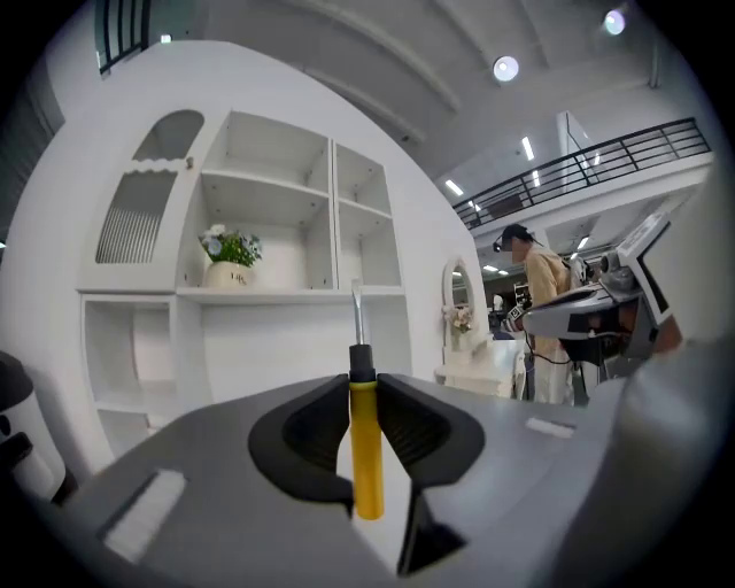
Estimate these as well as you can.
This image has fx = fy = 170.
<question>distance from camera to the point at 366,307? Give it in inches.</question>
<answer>Around 33.1 inches.</answer>
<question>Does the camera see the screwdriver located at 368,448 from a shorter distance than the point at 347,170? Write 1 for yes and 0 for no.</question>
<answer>1</answer>
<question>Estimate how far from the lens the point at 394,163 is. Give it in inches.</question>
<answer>Around 50.1 inches.</answer>
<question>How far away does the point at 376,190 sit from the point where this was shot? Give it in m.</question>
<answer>Around 0.771 meters.</answer>
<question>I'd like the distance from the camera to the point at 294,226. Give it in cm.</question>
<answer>Around 66.5 centimeters.</answer>
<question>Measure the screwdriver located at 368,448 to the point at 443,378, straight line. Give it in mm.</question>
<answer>Around 1298 millimeters.</answer>
